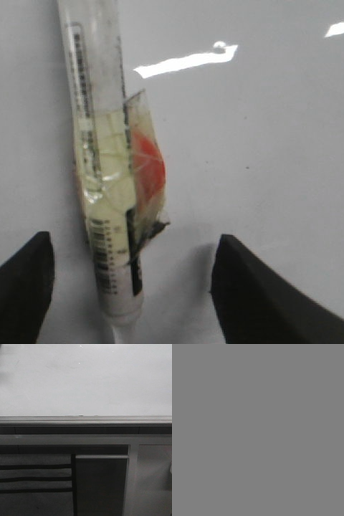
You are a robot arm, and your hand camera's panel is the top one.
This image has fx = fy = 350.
how far is the whiteboard located at [278, 143] off the gripper centerline, left or right? Round it. Reply in plain English. The side-to-side move that centers the gripper on the whiteboard located at [278, 143] is 0.05 metres to the right.
Quick sanity check: is the white marker located at [102, 165] closer than 0.02 metres to the end effector tips? no
How far should I advance the hand so its fingertips are level with the whiteboard located at [278, 143]? Round it. Reply in plain English. Along the gripper's pointing direction, the whiteboard located at [278, 143] lies ahead of the fingertips by 0.02 metres.
which way in the cam pic up or down so the jaws face the whiteboard located at [278, 143]
Reply in plain English. Pointing the TCP at the whiteboard located at [278, 143] means moving it in the image up.
